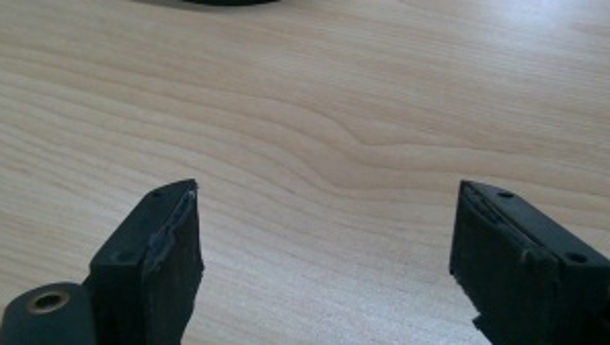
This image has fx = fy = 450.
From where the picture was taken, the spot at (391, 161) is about 19 cm away.
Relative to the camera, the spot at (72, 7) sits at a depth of 29 cm.
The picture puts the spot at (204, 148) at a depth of 20 cm.
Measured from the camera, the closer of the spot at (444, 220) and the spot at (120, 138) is the spot at (444, 220).
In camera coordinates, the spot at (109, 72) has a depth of 24 cm.
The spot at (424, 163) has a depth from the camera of 18 cm.
